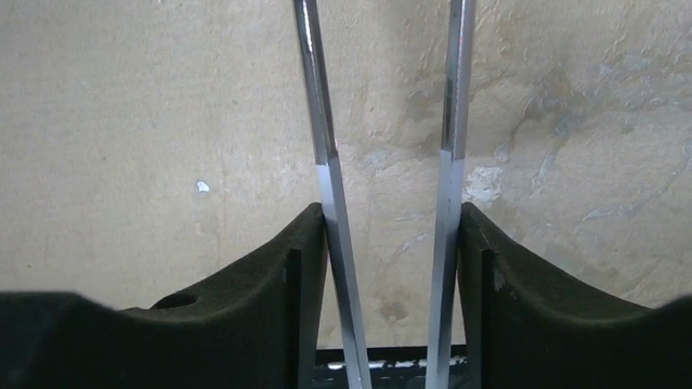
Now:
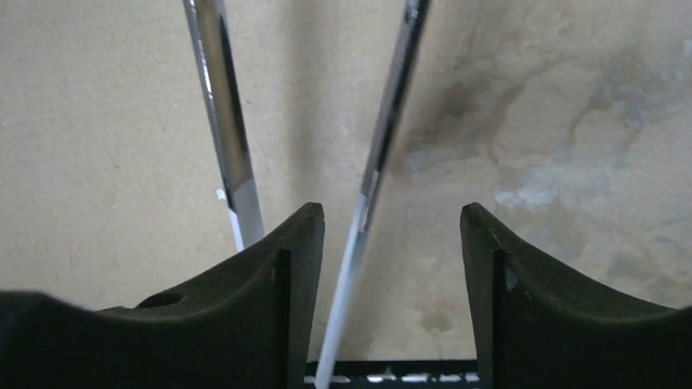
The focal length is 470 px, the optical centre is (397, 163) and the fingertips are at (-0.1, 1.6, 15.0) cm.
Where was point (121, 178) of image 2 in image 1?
[107, 169]
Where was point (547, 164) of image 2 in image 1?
[492, 164]
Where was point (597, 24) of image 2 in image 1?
[531, 48]
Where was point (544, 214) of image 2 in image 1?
[489, 209]
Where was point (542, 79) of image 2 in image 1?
[487, 92]
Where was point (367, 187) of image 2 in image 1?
[336, 181]
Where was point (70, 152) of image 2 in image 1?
[60, 143]
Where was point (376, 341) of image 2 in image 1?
[337, 330]
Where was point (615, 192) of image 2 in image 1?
[547, 190]
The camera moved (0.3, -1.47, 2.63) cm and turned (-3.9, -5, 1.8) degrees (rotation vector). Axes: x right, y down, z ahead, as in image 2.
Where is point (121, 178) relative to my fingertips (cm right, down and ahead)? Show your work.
Match in image 1: (107, 169)
Lens distortion: small
Without the rotation = (107, 169) rotated by (3.9, 5, -1.8) degrees = (160, 146)
Shift in x = 160 - 121 = 39 px
Pixels from centre = 160 - 397 = -237 px
Depth = (focal length · move right - pixels from centre · move ahead) / shift = (470 · 0.3 - (-237) · 2.63) / 39 = (141 - (-623.31)) / 39 = 764.31 / 39 = 19.6 cm
Right of the camera ≈ -11.7 cm
Down from the camera ≈ 0.6 cm
From the fingertips = (right, down, depth) - fingertips = (-11.7, 0.6, 19.6) - (-0.1, 1.6, 15.0) = (-11.6, -1.0, 4.6) cm
Would closing now pinch that exact spot? no
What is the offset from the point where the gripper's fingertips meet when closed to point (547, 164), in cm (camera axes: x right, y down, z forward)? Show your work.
Match in image 1: (492, 164)
Lens distortion: small
Without the rotation = (492, 164) rotated by (3.9, 5, -1.8) degrees = (535, 128)
Shift in y = 128 - 164 = -36 px
Pixels from centre = 128 - 163 = -35 px
Depth = (focal length · move down - pixels from centre · move ahead) / shift = (470 · (-1.47) - (-35) · 2.63) / (-36) = (-690.9 - (-92.05)) / (-36) = -598.85 / (-36) = 16.6 cm
Right of the camera = (x - centre x) · depth / focal length = (547 - 397) · 16.6 / 470 = 5.3 cm
Down from the camera = (y - centre y) · depth / focal length = (164 - 163) · 16.6 / 470 = 0.0 cm
From the fingertips = (right, down, depth) - fingertips = (5.3, 0.0, 16.6) - (-0.1, 1.6, 15.0) = (5.4, -1.6, 1.6) cm
Would closing now pinch that exact spot? no
